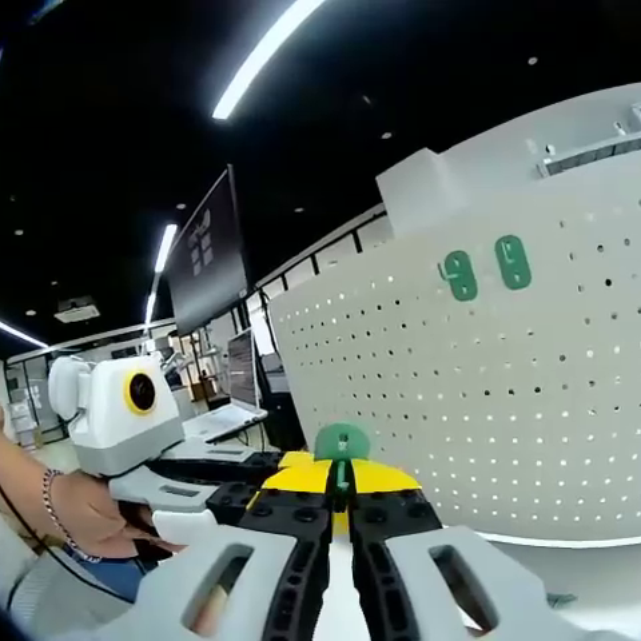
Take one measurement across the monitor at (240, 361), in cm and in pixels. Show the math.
Real size ≈ 22.6 cm
Endpoints: (239, 335), (244, 403)
Apparent size = sqrt((244 - 239)^2 + (403 - 335)^2) = 68 px
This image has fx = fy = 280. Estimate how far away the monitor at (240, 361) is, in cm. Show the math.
Depth = focal length * real size / apparent size = 280 * 22.6 / 68 = 93.1 cm
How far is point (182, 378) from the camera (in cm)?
464.7
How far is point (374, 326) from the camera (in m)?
0.32
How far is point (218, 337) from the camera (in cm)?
474.2
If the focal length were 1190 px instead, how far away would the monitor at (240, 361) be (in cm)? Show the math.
Depth = focal length * real size / apparent size = 1190 * 22.6 / 68 = 395.5 cm
